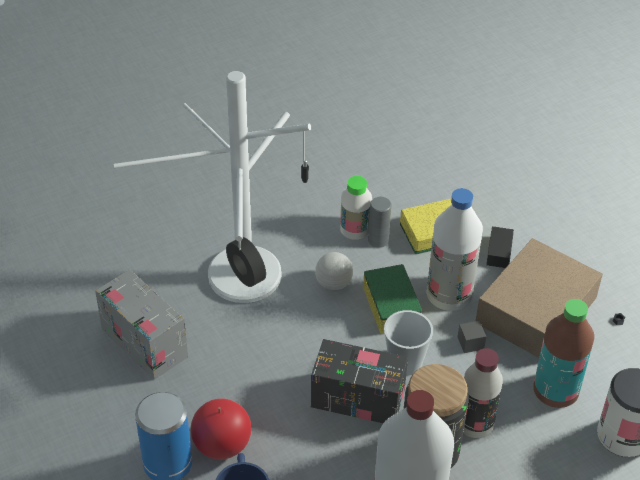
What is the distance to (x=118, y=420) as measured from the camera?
175.5 cm

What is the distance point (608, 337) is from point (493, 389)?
285 mm

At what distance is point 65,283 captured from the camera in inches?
75.81

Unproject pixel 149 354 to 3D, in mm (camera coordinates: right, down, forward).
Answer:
(-238, 160, 1765)

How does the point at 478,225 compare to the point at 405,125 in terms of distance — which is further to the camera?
the point at 405,125

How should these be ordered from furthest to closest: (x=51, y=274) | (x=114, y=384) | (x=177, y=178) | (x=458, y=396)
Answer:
(x=177, y=178)
(x=51, y=274)
(x=114, y=384)
(x=458, y=396)

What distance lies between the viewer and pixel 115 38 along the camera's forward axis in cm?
233.7

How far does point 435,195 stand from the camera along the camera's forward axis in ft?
6.779

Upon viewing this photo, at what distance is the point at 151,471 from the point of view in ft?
5.478

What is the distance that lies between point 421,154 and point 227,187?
33.3 cm

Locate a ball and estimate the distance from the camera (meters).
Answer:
(334, 271), 1.882 meters

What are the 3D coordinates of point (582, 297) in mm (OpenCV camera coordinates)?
(382, 84, 1845)

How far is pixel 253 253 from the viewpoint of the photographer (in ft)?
5.378

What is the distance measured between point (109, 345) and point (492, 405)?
0.562 m

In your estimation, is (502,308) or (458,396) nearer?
(458,396)

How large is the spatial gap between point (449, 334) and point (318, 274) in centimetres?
21.4

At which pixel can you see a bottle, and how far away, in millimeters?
(454, 253), 1807 millimeters

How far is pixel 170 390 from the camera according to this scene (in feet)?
5.876

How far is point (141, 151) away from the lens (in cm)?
212.9
